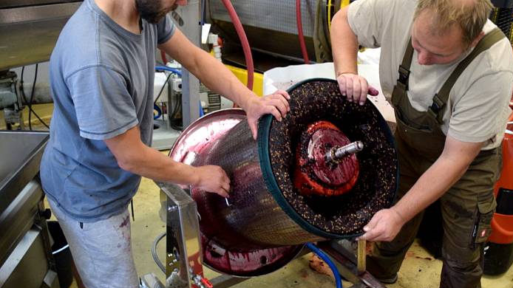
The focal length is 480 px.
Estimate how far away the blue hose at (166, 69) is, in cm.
288.7
